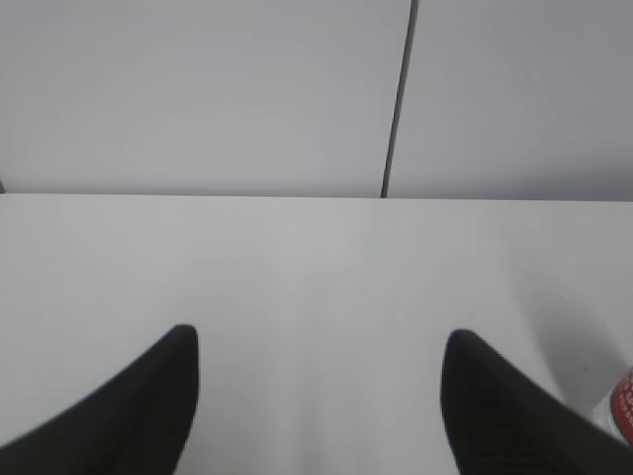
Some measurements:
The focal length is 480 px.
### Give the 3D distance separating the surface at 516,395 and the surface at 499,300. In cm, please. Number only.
36.6

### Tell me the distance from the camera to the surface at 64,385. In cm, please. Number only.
34.9

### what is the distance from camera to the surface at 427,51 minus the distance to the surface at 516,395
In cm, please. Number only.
37.3

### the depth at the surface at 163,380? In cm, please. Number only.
9.1

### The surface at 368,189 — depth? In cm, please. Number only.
56.8

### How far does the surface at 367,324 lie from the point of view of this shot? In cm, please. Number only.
40.9

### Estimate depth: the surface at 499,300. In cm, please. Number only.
42.9

